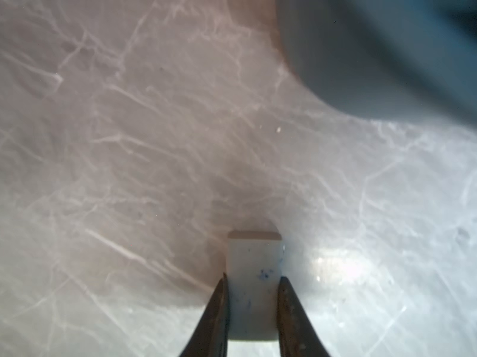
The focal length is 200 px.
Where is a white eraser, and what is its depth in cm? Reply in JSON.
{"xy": [256, 248], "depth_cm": 8.6}
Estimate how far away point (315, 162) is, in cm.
9.0
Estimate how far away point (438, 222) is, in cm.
9.2
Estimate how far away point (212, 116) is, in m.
0.089
